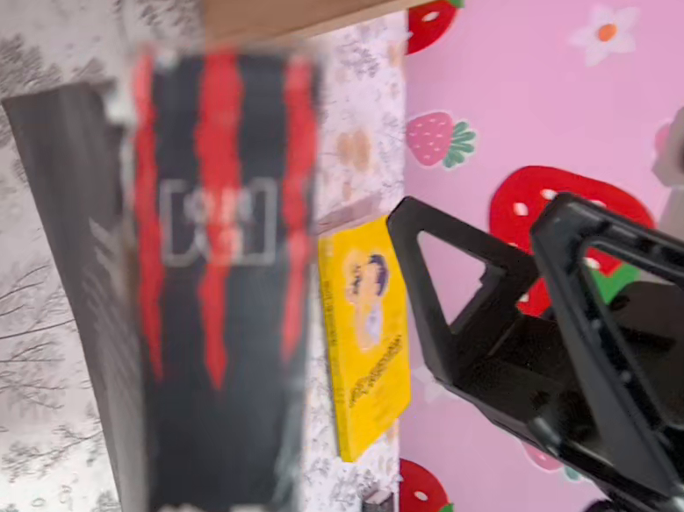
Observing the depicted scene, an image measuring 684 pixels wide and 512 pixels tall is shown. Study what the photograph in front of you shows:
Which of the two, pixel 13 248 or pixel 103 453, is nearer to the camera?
pixel 13 248

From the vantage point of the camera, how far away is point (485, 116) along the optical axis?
2.452 feet

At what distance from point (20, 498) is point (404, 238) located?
220 millimetres

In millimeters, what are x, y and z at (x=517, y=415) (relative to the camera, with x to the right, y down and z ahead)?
(65, 59, 243)

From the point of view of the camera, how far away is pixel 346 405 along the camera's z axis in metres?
0.560

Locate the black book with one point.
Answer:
[226, 381]

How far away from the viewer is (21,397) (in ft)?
0.873

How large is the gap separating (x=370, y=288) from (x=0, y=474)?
40.2 centimetres

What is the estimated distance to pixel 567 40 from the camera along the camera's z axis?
2.341 feet

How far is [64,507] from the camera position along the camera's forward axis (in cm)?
28.7

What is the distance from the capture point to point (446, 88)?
30.14 inches

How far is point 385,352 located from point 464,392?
0.382 metres

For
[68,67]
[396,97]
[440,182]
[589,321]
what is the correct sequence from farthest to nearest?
[440,182]
[396,97]
[68,67]
[589,321]

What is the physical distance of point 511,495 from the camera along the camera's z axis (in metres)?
0.709

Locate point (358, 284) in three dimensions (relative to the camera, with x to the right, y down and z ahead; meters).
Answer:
(0.011, 0.028, 0.580)

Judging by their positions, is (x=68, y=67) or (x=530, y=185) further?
(x=530, y=185)

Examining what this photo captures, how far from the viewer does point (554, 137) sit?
2.351ft

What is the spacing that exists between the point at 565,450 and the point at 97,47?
0.292 meters
